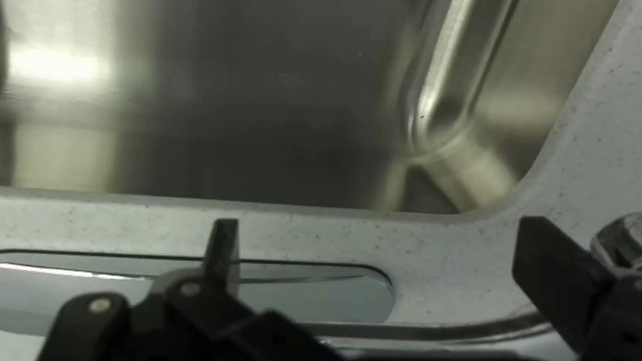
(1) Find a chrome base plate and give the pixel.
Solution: [315, 296]
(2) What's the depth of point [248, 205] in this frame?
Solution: 29.6 centimeters
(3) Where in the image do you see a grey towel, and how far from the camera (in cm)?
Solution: I can't tell, because I don't see any grey towel.
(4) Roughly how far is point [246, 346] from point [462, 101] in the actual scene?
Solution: 34.7 centimeters
